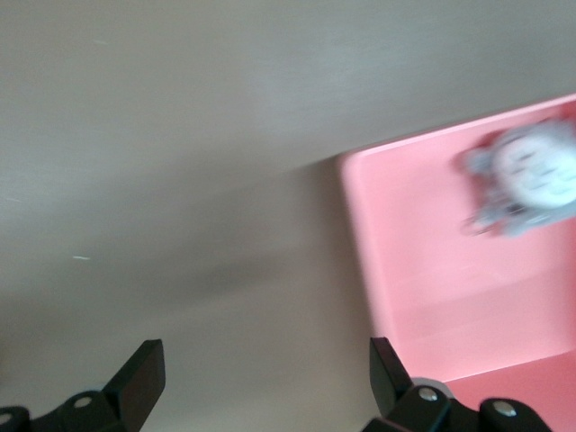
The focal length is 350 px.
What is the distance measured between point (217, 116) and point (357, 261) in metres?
0.21

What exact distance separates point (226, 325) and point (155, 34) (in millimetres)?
301

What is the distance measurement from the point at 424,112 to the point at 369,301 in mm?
206

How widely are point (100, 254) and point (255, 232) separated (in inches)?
6.50

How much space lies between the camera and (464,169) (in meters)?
0.35

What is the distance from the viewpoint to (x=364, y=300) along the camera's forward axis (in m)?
0.39

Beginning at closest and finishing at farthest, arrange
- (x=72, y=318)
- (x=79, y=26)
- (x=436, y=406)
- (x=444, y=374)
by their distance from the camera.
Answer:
(x=436, y=406)
(x=79, y=26)
(x=72, y=318)
(x=444, y=374)

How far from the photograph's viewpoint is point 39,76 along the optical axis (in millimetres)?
319

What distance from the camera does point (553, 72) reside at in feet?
1.08

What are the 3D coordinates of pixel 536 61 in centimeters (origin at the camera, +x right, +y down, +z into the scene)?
(23.4, -14.8, 32.8)

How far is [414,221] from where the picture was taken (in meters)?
0.36

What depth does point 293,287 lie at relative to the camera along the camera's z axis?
1.247 feet

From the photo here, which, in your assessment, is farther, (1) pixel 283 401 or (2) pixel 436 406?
(1) pixel 283 401

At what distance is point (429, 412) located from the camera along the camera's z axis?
0.10 m

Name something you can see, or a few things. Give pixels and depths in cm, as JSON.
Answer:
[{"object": "pink bin", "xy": [450, 269], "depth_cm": 38.0}]

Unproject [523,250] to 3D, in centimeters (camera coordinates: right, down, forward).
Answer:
(25.5, 3.6, 37.8)

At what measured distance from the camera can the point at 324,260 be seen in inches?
14.68
